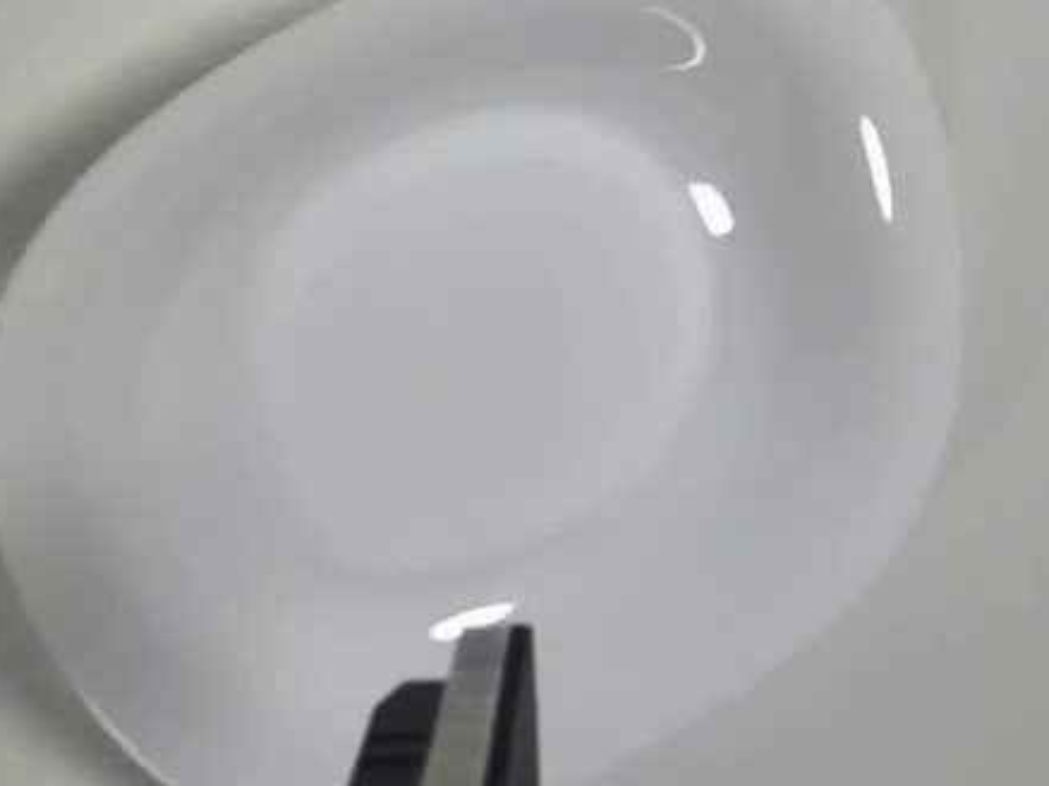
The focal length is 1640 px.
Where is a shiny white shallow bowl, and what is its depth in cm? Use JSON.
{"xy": [480, 327], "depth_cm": 35.6}
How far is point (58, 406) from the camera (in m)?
0.304
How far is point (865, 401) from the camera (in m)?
0.389
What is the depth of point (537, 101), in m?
0.332
